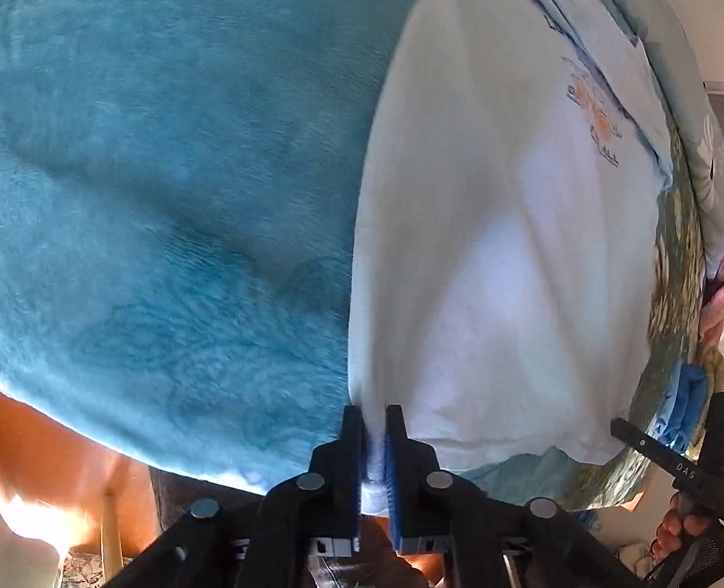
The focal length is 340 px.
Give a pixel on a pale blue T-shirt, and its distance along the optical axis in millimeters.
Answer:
[506, 237], 150 millimeters

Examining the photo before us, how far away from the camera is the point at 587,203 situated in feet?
0.603

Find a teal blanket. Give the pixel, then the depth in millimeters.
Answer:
(137, 183), 86 millimeters

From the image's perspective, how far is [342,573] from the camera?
290 mm

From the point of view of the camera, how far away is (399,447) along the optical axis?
0.293ft

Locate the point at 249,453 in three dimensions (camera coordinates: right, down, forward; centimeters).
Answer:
(-4.3, 5.9, 11.2)

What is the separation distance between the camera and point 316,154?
4.38 inches

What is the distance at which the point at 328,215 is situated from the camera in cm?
11.5

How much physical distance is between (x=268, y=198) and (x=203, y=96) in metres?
0.045

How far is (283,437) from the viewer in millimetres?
116

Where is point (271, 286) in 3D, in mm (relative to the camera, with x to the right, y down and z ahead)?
(-30, -3, 109)

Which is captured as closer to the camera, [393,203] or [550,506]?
[550,506]

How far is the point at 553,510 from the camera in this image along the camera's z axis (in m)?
0.056

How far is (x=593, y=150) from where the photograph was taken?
18.7 cm

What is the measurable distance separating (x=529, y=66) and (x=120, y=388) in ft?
0.839

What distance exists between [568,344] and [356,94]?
0.604ft

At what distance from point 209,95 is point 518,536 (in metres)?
0.154

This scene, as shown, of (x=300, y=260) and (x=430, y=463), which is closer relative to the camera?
(x=430, y=463)

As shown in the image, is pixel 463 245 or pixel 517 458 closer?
pixel 463 245
